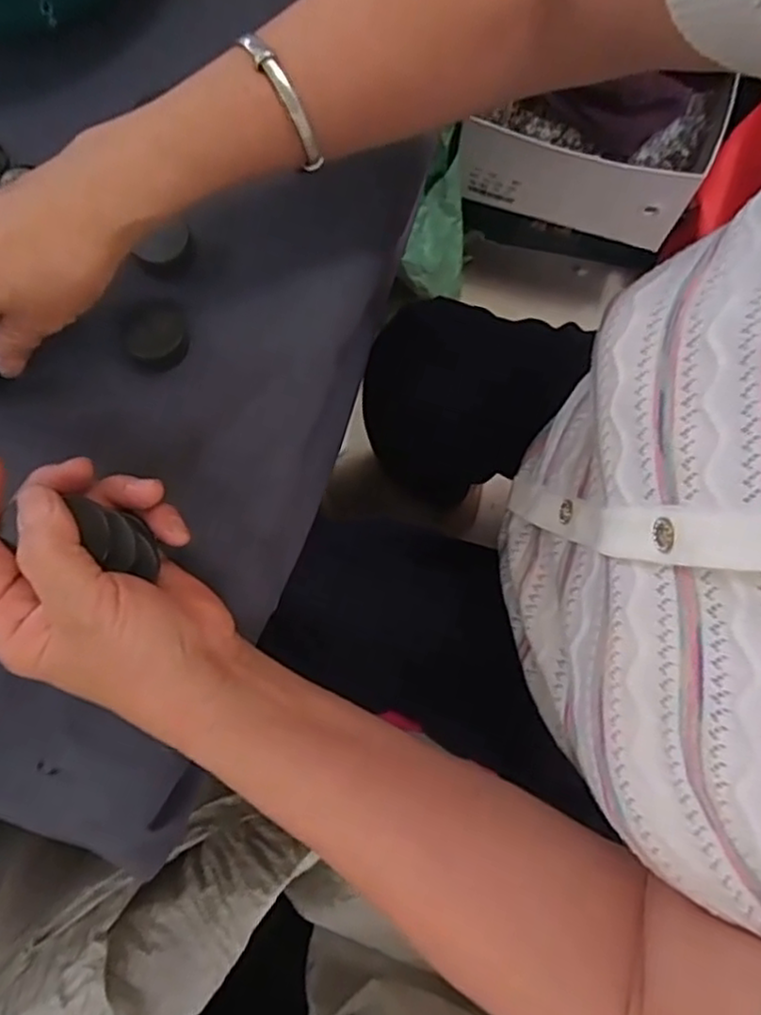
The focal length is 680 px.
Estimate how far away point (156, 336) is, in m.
0.349
